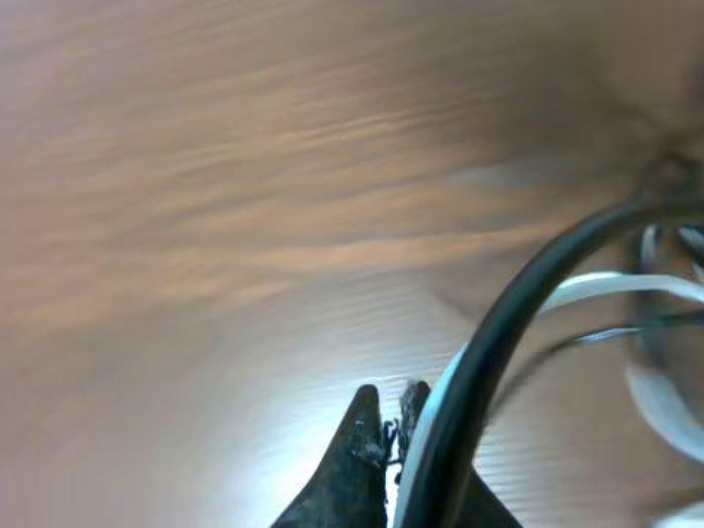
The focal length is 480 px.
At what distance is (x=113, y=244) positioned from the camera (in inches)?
11.65

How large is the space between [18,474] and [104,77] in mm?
251

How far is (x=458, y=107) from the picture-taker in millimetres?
256

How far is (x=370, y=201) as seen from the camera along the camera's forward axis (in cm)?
26.5

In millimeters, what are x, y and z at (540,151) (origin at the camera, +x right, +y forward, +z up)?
(101, 247, 60)

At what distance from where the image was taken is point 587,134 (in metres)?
0.242

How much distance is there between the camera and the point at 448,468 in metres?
0.066

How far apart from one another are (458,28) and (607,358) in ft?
0.638

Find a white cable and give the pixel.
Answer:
(701, 295)

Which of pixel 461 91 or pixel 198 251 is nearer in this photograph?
pixel 461 91

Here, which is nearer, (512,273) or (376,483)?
(376,483)

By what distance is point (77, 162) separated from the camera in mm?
302

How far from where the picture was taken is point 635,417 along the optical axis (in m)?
0.234

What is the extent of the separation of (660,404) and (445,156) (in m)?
0.171

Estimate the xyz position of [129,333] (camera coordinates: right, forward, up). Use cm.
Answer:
(-13.2, 29.2, -4.2)

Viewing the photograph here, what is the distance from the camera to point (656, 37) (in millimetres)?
236

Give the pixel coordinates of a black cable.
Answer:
(534, 294)

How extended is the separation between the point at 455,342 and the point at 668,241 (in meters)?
0.121

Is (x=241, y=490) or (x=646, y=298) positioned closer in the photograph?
(x=646, y=298)
